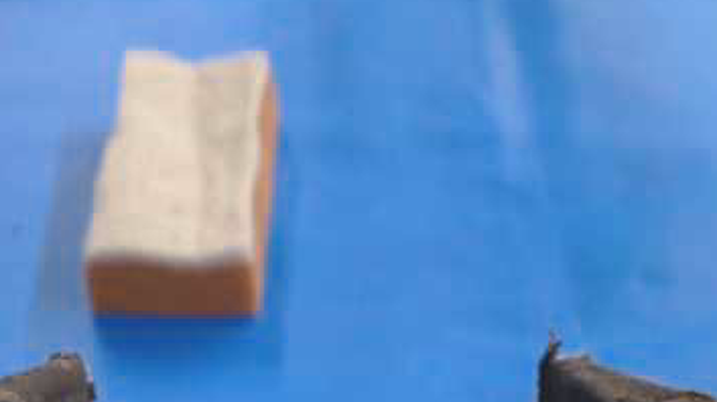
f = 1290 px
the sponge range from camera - 0.421 meters
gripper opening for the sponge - 0.061 meters
